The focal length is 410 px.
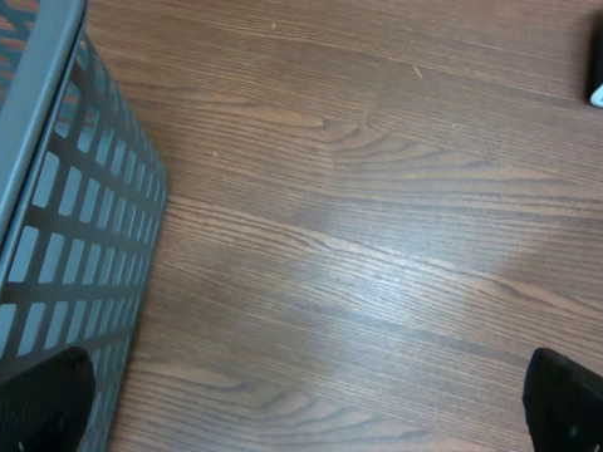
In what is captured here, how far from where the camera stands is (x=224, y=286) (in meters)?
0.42

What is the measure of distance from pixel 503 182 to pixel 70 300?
411 millimetres

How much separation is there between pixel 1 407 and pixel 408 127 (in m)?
0.44

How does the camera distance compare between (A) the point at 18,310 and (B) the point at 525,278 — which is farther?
(B) the point at 525,278

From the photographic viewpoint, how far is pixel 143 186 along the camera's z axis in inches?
13.12

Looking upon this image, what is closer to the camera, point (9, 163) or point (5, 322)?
point (9, 163)

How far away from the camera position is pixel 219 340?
1.334 feet

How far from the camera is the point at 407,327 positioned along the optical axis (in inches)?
16.04

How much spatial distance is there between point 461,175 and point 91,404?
1.378ft

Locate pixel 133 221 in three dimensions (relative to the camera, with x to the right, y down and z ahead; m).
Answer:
(-0.133, -0.004, 0.324)

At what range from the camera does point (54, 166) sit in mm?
213

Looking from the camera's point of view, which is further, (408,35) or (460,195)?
(408,35)

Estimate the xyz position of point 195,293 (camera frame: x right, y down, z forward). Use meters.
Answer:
(-0.108, 0.068, 0.415)

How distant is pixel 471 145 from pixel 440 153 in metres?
0.04

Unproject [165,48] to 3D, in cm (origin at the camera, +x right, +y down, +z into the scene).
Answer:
(-15.5, -20.2, 46.3)

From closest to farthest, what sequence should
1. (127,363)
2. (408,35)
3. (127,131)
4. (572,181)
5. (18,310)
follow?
1. (18,310)
2. (127,131)
3. (127,363)
4. (572,181)
5. (408,35)

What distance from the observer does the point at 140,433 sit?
0.39m

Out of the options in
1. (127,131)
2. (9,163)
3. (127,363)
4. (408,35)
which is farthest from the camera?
(408,35)

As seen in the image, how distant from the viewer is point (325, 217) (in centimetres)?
42.7

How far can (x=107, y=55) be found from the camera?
0.46 metres

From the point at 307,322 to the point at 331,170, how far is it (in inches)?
6.31

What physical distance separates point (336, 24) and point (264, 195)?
0.712 ft

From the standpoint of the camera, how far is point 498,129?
1.454 feet
